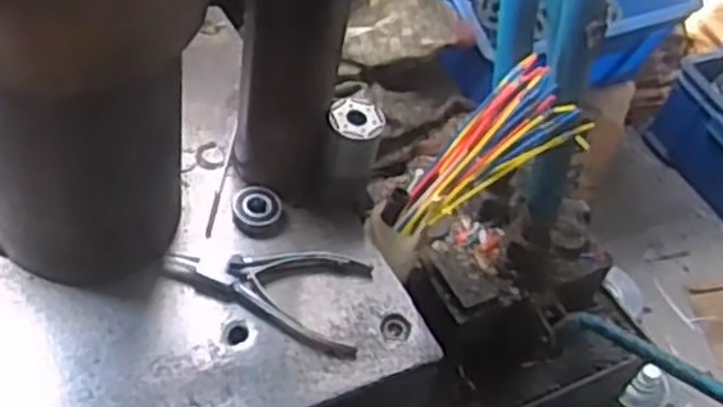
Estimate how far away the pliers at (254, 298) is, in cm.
57.0
